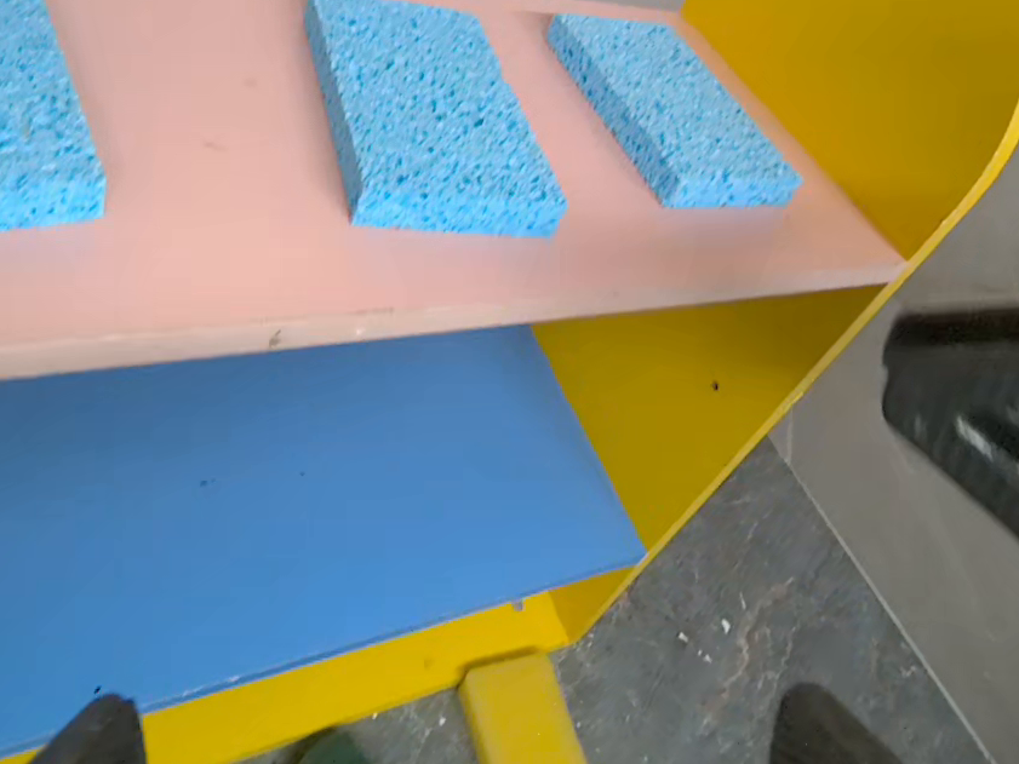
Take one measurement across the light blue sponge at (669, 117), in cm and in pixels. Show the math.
Actual size ≈ 12.1 cm
Edge pixels: (583, 16), (745, 206)
Size in pixels = √((745 − 583)² + (206 − 16)²) = 250 px
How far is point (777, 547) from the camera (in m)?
0.778
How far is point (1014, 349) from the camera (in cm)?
16.4
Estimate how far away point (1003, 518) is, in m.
0.169
